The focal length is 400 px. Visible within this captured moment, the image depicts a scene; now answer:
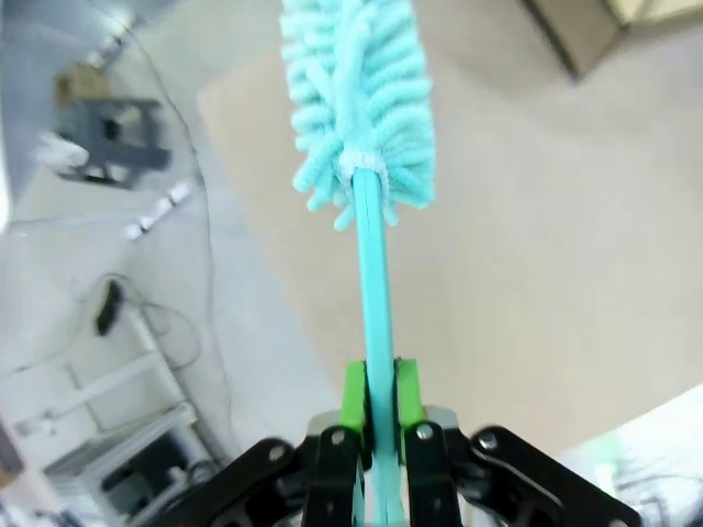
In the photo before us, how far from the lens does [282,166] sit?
1.441 feet

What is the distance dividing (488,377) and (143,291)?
1.702 meters

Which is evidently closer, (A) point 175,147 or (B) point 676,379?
(B) point 676,379

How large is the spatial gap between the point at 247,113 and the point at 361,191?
0.367 meters

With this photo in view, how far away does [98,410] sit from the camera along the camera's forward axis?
6.465ft

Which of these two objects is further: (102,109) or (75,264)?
(75,264)

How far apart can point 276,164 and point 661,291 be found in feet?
1.511

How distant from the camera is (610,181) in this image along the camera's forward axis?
34.4 centimetres

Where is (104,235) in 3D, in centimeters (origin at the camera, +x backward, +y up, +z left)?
(-171.8, 17.2, 124.9)

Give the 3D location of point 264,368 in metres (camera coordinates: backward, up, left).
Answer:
(-1.546, -0.396, 0.365)

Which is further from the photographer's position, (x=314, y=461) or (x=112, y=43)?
(x=112, y=43)

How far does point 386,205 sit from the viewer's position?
0.476 ft

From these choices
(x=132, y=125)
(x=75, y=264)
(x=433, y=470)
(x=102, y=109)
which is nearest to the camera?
(x=433, y=470)

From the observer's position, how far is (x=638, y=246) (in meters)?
0.346

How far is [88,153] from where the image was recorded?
3.823 feet

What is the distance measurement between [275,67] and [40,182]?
92.44 inches

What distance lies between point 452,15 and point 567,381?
42.1 cm

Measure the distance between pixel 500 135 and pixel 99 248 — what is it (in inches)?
78.74

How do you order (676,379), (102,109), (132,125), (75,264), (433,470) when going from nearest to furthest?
(433,470), (676,379), (102,109), (132,125), (75,264)

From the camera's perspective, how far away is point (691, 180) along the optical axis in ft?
1.027

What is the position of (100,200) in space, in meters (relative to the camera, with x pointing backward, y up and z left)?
(-1.697, 0.348, 1.275)

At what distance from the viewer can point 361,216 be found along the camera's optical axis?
13.8 cm

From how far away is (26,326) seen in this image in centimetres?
213.8
